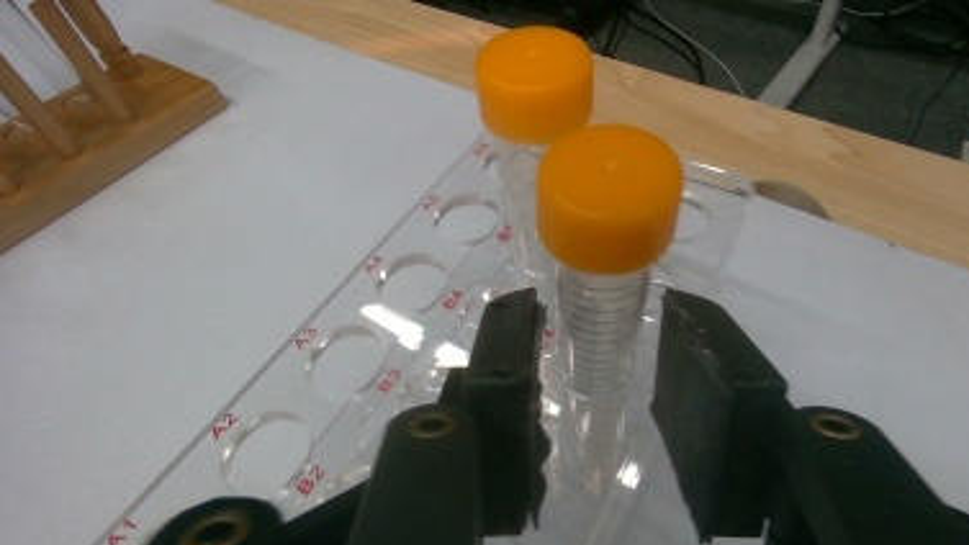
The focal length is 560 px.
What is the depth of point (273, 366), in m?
0.20
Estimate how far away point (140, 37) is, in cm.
36.0
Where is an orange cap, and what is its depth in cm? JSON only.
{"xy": [610, 176], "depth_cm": 7.5}
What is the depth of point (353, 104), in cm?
30.2
